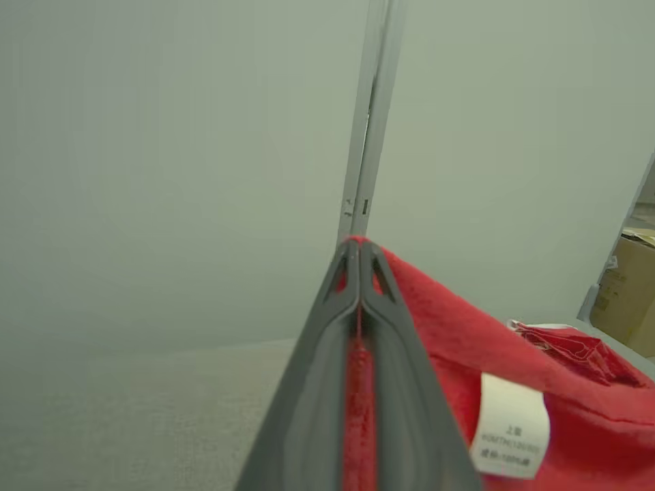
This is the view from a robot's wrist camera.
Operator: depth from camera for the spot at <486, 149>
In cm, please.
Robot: 71.7 cm.
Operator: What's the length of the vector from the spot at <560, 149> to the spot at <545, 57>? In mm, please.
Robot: 227 mm.
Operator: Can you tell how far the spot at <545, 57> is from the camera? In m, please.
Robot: 0.666 m.
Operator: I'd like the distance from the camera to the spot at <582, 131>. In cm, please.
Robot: 77.2 cm.
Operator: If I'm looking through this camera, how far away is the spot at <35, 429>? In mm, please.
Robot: 308 mm.
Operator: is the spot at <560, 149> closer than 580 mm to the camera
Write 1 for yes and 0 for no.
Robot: 0
